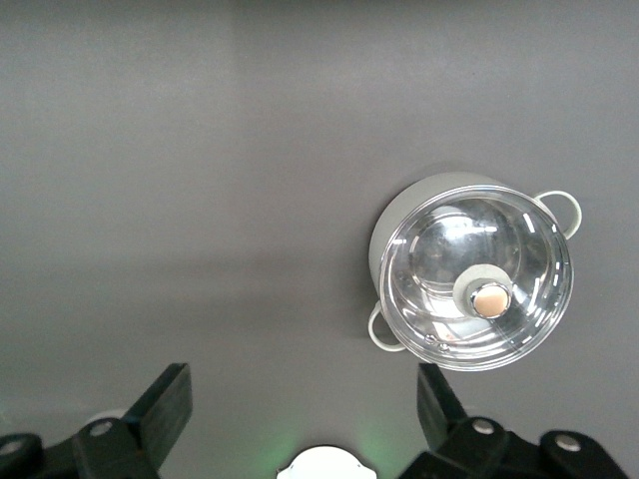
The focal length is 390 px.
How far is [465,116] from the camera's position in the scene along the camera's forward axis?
0.560 meters

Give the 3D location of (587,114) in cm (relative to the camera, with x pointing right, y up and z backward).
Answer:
(38.4, 18.4, -55.4)

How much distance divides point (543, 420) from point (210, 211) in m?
0.695

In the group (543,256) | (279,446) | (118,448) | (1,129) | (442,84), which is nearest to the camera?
(118,448)

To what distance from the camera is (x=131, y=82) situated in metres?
0.562

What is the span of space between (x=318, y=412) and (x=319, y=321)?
0.605 feet

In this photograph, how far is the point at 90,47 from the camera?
0.551 meters

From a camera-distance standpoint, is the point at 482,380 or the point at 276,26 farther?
the point at 482,380

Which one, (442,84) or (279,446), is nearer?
(442,84)

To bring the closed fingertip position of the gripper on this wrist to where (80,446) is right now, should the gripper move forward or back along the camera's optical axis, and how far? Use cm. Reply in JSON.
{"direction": "back", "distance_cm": 6.3}

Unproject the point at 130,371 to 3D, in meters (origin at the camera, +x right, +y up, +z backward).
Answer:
(-0.347, -0.237, -0.694)

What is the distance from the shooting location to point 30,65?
1.838 ft

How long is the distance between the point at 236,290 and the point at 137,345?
21.3cm

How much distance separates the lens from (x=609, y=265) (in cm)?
61.3

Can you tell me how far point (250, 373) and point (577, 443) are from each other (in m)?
0.651

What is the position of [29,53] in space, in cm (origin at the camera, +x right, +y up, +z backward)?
(-42.4, 27.2, -55.6)

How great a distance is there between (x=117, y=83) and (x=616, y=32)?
70.6cm

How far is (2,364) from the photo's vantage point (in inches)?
27.49

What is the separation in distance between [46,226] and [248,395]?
1.465ft

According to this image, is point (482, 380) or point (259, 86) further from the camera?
point (482, 380)

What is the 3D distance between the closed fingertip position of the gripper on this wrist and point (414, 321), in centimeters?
38.3

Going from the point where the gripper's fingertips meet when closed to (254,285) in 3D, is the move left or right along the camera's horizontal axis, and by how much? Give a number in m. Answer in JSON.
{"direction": "left", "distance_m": 0.102}

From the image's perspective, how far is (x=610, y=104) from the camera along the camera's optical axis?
1.802 ft

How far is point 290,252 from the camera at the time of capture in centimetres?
62.5

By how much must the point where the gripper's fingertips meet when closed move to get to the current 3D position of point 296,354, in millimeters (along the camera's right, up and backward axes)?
(-35, -139, -511)

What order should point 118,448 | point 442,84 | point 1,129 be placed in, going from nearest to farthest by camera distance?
1. point 118,448
2. point 442,84
3. point 1,129

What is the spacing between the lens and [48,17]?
542mm
